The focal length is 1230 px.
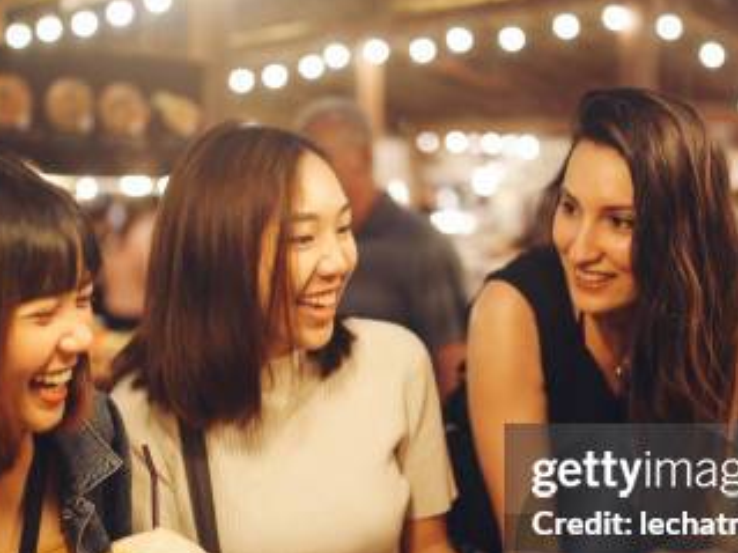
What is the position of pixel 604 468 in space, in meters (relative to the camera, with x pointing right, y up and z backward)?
(0.43, -0.35, -2.19)

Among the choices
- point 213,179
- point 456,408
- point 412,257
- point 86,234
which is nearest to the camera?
point 86,234

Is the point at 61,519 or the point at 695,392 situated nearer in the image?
the point at 61,519

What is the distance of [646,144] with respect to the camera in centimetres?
235

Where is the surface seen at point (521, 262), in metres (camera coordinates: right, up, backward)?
(0.31, 0.03, -2.51)

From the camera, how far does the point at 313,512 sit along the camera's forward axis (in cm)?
220

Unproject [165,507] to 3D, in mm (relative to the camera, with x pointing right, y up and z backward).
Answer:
(-369, -420, -2209)

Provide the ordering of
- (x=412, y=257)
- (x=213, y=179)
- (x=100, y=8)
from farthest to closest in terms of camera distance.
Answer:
(x=100, y=8) → (x=412, y=257) → (x=213, y=179)

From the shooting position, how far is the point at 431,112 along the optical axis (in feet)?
48.8

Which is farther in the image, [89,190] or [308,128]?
[89,190]

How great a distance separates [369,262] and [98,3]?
5849 millimetres

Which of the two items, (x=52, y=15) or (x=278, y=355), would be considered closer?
(x=278, y=355)

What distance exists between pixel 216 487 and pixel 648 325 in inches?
34.9

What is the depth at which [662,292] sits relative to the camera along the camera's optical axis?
2365 mm

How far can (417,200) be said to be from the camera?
1565 cm

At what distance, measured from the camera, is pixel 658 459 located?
221 centimetres

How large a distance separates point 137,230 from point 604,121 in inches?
172

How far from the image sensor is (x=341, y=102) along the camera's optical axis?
4797mm

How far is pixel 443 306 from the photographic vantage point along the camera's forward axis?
15.5 ft

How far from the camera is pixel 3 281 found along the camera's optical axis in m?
1.71

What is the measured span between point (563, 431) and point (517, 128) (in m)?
13.1

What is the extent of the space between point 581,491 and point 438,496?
308 mm

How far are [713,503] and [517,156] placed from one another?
15.0 metres
